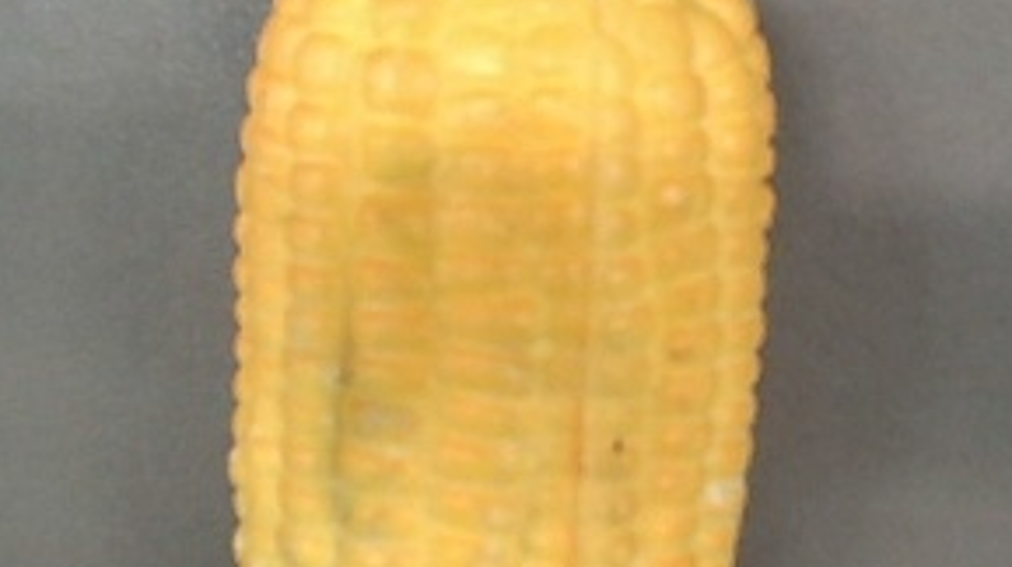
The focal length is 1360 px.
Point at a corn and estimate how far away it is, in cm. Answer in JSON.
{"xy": [502, 190], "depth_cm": 11.6}
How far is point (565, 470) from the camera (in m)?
0.120
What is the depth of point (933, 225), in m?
0.158
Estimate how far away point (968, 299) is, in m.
0.159
